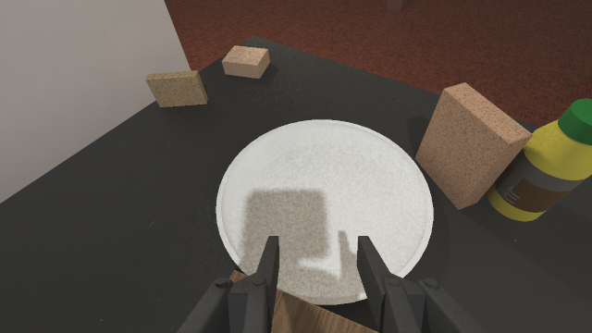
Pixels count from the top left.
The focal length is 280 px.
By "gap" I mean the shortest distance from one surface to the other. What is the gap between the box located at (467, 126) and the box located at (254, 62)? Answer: 22.8 cm
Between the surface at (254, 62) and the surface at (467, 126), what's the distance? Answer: 27.0 cm
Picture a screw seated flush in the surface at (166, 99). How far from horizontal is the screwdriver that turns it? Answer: 0 degrees
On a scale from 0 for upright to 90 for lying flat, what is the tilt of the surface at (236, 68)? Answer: 0 degrees
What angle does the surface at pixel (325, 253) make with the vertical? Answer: 90 degrees
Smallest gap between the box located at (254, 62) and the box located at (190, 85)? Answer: 5.5 cm
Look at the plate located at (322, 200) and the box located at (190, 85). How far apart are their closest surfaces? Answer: 10.7 cm
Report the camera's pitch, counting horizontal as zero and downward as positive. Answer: 51 degrees
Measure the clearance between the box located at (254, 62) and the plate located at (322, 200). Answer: 11.6 cm
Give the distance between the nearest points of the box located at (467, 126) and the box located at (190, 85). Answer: 25.6 cm
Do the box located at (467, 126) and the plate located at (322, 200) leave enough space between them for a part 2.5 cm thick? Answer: no
